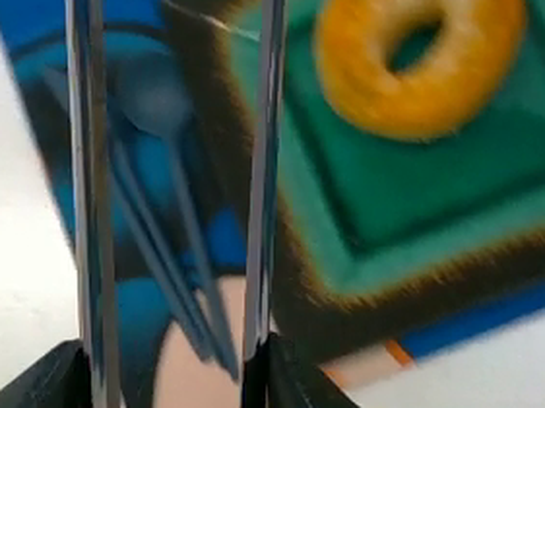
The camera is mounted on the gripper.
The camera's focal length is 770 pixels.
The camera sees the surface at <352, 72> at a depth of 35 centimeters.
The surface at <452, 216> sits 36 centimeters from the camera.
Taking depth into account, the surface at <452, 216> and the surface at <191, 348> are 14 centimeters apart.
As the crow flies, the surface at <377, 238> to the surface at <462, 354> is 7 centimeters.
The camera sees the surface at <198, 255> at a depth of 39 centimeters.
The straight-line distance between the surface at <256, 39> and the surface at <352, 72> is 6 centimeters.
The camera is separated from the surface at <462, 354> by 36 centimeters.
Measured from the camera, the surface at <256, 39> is 39 centimeters away.
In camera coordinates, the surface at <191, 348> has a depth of 38 centimeters.
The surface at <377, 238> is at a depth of 37 centimeters.
